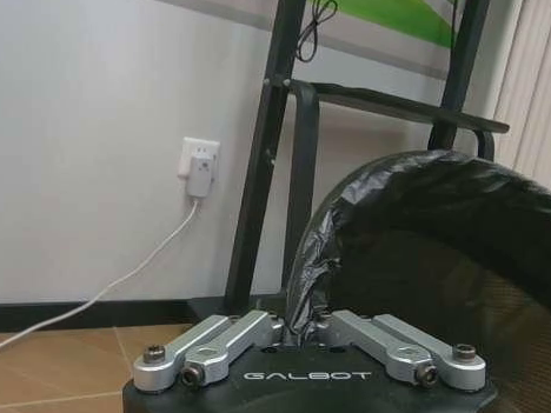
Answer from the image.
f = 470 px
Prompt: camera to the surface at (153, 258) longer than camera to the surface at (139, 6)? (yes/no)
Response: yes

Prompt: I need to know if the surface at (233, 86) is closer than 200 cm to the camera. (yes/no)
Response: yes

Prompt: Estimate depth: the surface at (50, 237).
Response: 91 cm

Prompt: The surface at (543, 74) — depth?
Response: 126 cm

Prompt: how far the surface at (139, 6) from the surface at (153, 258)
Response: 52 cm

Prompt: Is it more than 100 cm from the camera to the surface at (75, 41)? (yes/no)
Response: no

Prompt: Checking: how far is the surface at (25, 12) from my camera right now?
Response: 80 cm

